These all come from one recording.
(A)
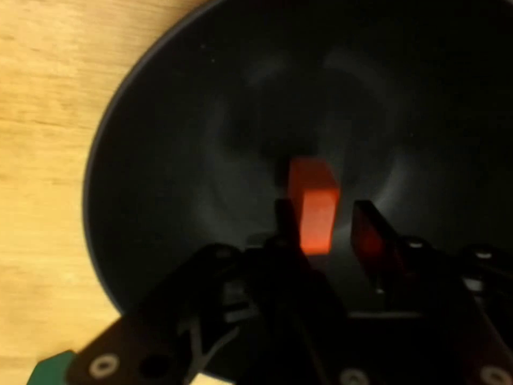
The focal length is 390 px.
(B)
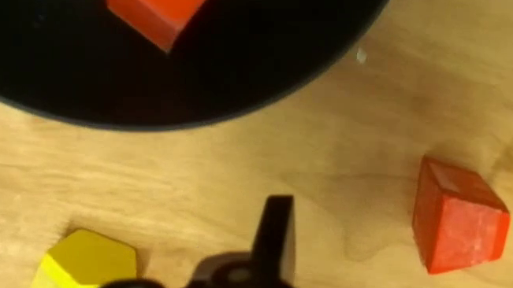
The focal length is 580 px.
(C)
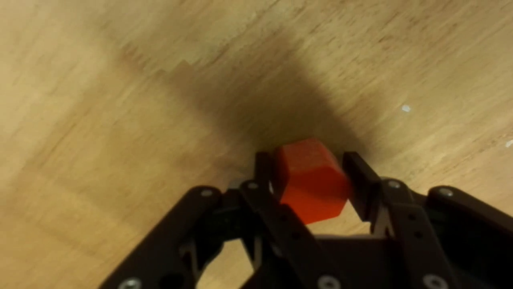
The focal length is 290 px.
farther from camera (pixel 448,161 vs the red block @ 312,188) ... pixel 448,161
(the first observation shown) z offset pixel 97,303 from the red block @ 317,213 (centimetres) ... 7
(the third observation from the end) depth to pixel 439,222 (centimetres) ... 19
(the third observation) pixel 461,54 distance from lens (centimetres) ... 15
